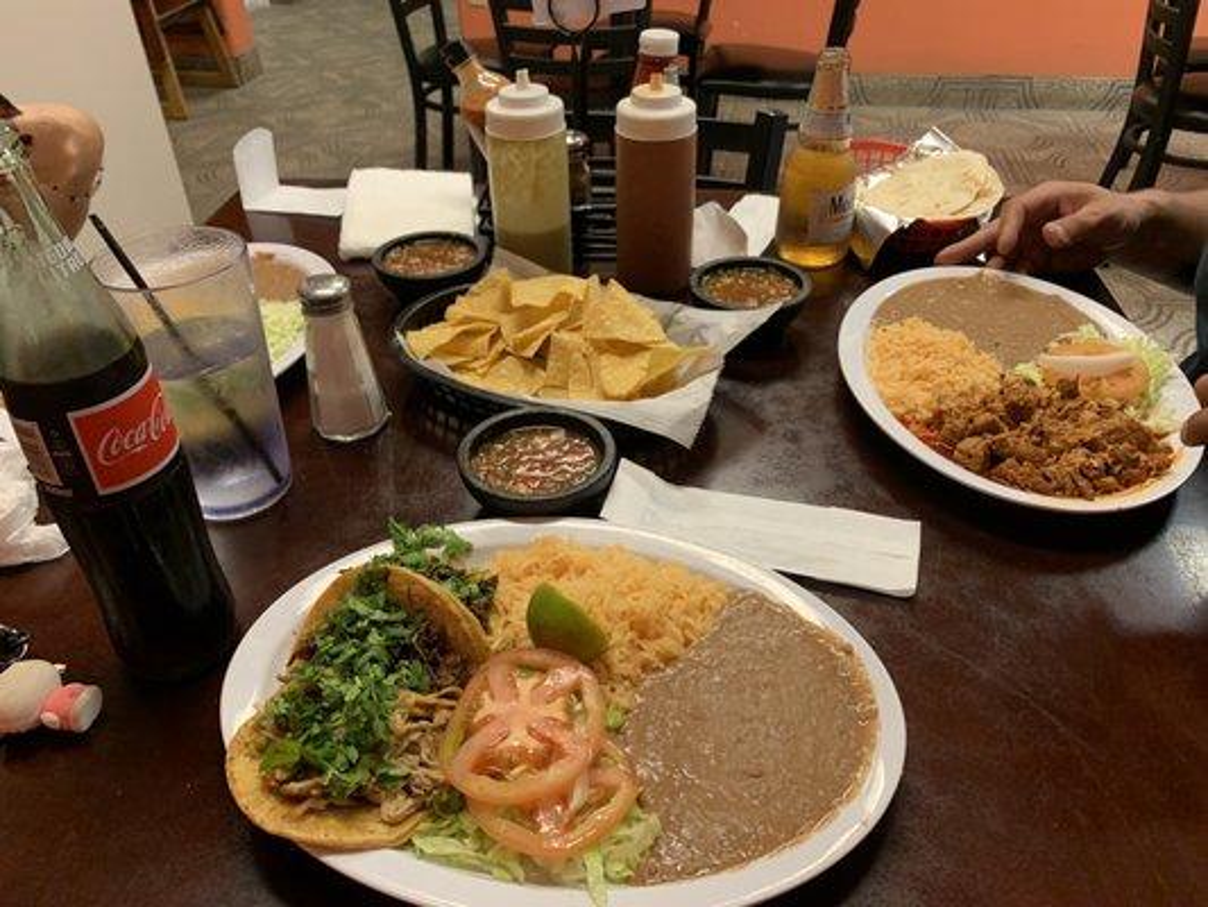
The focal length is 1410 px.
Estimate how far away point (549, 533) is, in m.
0.805
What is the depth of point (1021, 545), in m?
0.831
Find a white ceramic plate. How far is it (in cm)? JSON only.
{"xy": [903, 436], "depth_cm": 88.7}
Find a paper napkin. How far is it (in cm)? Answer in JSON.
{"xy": [773, 531], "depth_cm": 82.6}
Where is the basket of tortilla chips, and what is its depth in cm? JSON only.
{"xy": [572, 352], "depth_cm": 92.2}
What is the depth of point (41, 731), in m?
0.725
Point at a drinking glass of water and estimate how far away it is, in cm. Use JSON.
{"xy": [207, 361], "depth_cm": 80.0}
